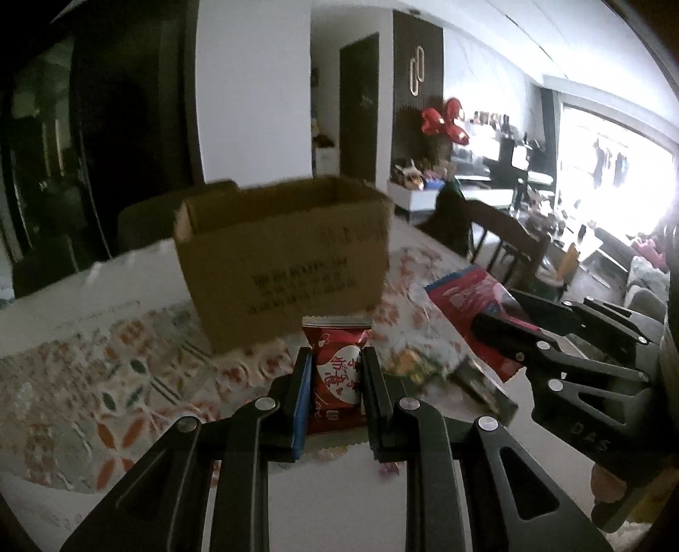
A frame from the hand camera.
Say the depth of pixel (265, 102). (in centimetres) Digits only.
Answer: 104.1
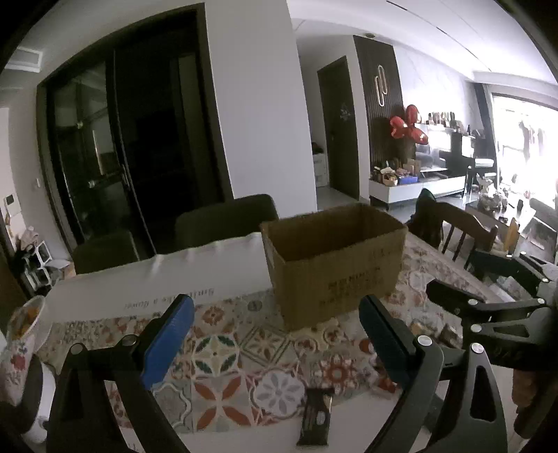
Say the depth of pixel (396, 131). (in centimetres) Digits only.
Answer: 212.0
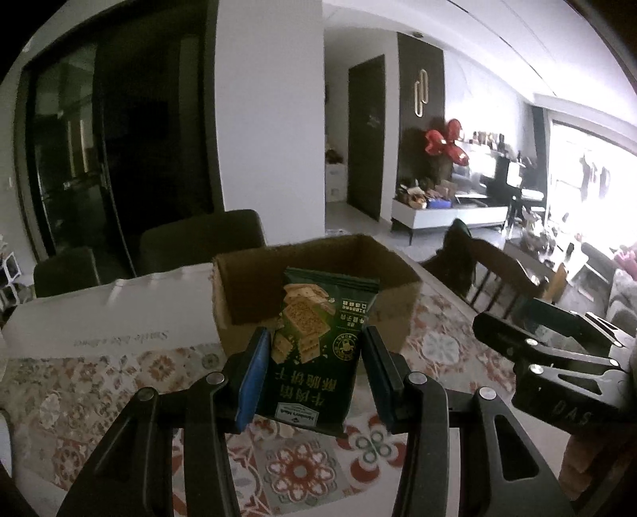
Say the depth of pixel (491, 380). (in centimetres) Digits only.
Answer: 28.4
